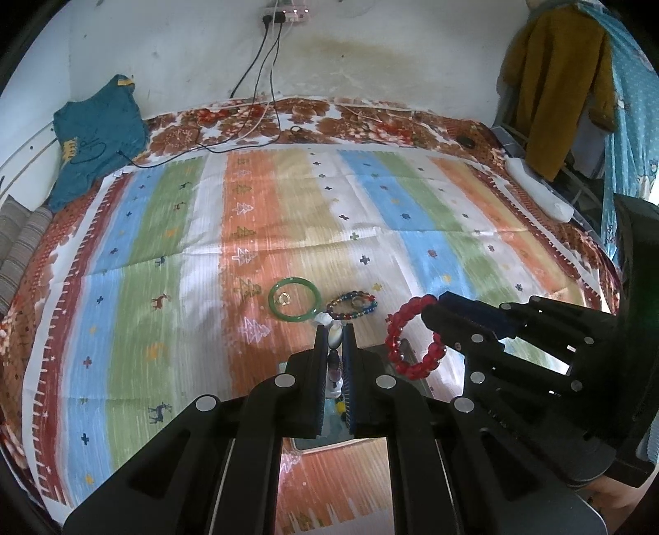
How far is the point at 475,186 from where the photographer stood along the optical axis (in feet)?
2.36

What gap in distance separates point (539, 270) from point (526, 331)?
543mm

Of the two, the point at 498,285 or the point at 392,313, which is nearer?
the point at 392,313

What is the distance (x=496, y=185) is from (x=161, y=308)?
1053 mm

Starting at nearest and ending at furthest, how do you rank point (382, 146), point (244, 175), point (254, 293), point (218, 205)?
1. point (254, 293)
2. point (218, 205)
3. point (244, 175)
4. point (382, 146)

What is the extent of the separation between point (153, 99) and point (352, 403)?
3.919ft

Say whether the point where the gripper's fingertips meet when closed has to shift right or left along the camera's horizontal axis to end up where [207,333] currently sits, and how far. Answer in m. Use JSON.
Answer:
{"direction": "left", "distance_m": 0.161}

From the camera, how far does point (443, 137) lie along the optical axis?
2.964ft

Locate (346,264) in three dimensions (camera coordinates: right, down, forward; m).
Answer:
(0.020, -0.011, 0.406)

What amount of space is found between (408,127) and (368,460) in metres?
1.06

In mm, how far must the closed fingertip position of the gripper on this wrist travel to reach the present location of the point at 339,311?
222

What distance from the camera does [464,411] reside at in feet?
0.20

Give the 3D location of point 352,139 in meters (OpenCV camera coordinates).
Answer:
(0.063, -0.446, 0.774)

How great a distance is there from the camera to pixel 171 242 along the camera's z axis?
380 millimetres

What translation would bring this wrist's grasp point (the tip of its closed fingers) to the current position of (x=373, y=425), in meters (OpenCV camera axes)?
(0.012, 0.010, -0.066)

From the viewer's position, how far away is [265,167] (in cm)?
57.0

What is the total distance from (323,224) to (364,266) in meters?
0.12

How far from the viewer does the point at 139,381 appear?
224 mm

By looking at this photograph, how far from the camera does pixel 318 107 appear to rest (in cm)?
82.7

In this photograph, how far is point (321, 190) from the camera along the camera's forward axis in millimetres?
537

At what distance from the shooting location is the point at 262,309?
33.2 centimetres

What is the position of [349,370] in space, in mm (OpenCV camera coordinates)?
(6, 37, 89)

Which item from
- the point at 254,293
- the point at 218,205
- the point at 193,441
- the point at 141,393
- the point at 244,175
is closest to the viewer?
the point at 193,441

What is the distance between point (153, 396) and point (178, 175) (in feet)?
1.72

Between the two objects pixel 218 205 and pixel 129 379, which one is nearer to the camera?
pixel 129 379

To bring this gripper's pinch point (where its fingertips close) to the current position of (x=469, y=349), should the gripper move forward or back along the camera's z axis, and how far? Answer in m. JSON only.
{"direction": "back", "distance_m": 0.020}

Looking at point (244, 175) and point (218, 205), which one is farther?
point (244, 175)
